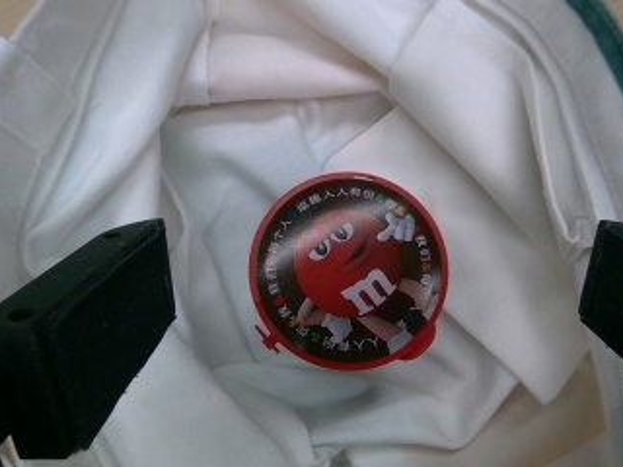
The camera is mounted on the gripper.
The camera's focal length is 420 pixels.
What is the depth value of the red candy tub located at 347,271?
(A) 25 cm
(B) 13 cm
B
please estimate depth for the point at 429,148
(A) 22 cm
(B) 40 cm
A
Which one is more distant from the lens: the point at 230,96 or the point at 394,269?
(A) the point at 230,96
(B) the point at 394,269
A
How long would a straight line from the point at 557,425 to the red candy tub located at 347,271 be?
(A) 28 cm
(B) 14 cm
B
